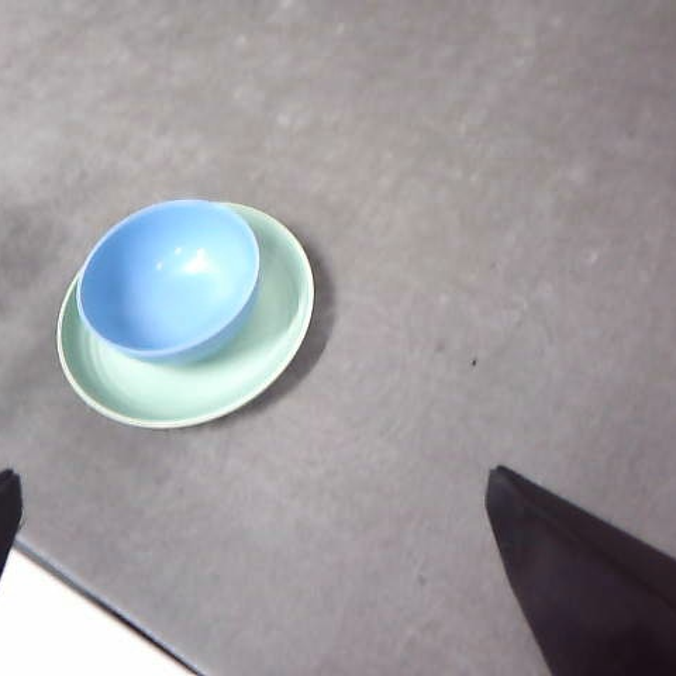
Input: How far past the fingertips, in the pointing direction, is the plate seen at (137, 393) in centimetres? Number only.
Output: 31.4
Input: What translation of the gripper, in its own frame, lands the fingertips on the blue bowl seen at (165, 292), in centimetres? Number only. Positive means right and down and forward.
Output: (-6.9, 7.6, 37.2)
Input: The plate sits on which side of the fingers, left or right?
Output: left
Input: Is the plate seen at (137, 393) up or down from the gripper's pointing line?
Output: down
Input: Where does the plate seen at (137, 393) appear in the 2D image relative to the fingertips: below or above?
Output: above
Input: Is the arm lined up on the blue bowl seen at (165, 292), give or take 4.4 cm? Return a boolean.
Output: false
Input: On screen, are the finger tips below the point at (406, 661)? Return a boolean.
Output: false
